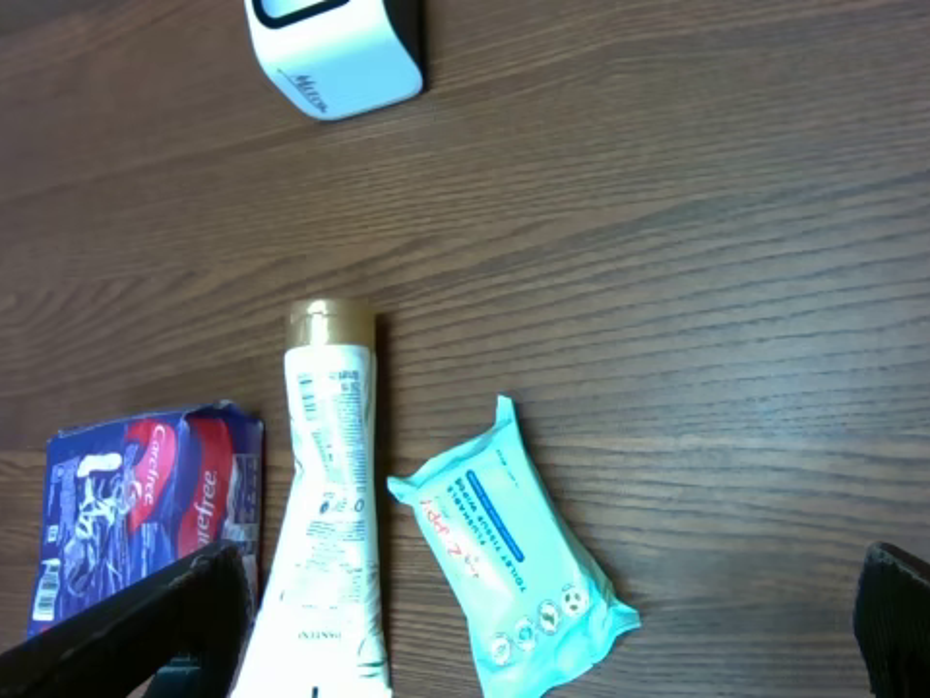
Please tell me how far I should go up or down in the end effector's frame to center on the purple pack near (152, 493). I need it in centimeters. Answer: Down 13.3 cm.
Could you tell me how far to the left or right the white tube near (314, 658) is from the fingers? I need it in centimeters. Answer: Left 11.6 cm.
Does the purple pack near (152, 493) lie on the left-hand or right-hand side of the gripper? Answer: Left.
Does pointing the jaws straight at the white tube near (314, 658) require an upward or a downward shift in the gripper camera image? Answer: Down.
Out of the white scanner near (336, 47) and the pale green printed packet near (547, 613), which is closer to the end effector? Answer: The pale green printed packet.
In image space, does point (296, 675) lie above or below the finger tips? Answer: Below.
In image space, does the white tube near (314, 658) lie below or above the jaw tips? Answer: Below.
